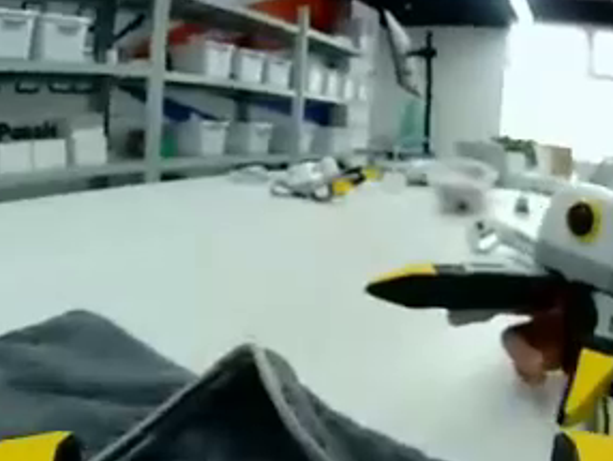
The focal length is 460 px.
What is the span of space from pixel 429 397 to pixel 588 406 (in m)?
0.15

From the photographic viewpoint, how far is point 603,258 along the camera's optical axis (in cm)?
23.8

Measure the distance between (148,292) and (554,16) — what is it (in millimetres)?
5831

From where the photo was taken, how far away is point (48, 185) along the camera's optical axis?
253.1cm

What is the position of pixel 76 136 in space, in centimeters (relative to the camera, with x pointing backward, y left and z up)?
(-235.4, 132.8, 54.9)

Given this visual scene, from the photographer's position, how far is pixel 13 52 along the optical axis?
1.69 m

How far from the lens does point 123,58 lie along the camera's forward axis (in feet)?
9.27

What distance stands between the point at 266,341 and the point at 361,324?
0.10 m

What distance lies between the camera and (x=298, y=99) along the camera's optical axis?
12.105ft

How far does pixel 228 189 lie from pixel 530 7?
5083mm

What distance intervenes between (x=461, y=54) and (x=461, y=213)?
506.0 cm

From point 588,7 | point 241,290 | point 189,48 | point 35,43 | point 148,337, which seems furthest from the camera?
point 588,7

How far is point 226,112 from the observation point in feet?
12.88

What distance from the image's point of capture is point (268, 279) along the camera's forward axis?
536 millimetres

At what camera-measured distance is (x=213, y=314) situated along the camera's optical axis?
1.407 feet

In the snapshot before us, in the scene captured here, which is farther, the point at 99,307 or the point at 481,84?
the point at 481,84

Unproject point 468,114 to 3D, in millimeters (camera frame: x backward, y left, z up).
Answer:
(-5403, -2046, 1475)

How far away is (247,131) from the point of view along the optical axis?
11.289ft

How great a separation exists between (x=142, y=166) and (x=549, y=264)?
8.432ft

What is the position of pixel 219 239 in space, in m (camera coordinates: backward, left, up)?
(-0.710, 0.137, -0.013)

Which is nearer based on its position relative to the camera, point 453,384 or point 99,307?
point 453,384

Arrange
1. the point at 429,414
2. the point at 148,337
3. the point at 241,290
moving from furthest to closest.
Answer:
1. the point at 241,290
2. the point at 148,337
3. the point at 429,414

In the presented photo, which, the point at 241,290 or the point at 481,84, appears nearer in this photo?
the point at 241,290
